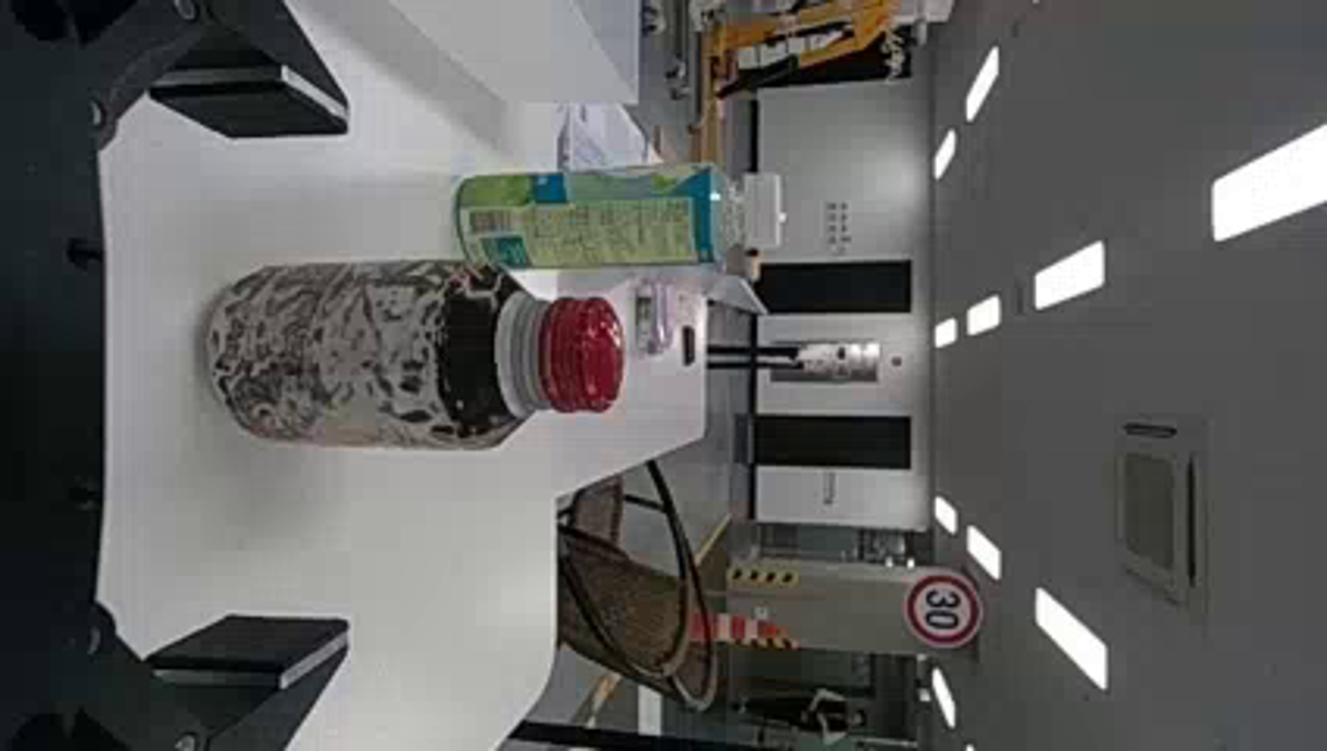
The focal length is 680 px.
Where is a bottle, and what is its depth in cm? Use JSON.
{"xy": [367, 358], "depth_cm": 20.6}
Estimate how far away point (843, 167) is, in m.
8.494
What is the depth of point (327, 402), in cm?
21.3
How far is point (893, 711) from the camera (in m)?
7.200
